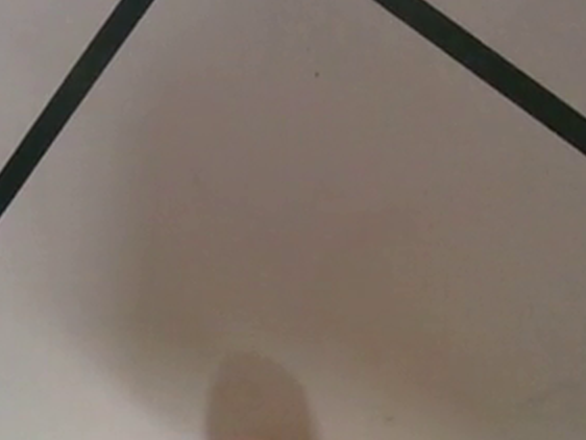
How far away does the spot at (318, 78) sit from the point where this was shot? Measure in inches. In this image, the depth of the spot at (318, 78) is roughly 4 inches.
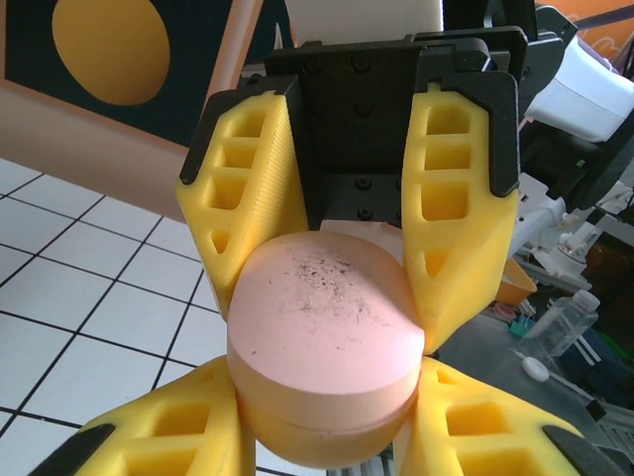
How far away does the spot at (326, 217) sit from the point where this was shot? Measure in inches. In this image, the depth of the spot at (326, 217) is roughly 7 inches.
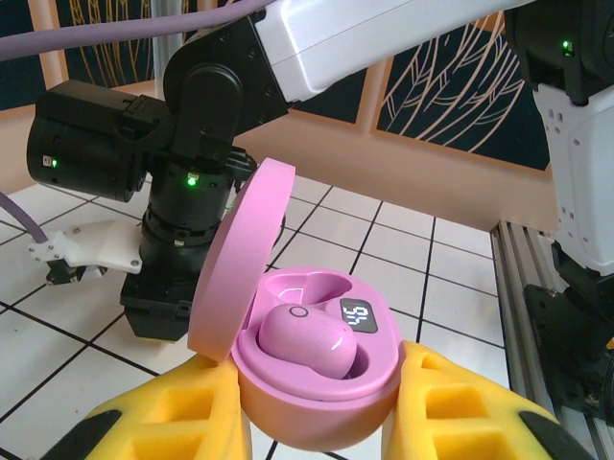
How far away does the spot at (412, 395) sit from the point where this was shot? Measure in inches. In this image, the depth of the spot at (412, 395) is roughly 3 inches.
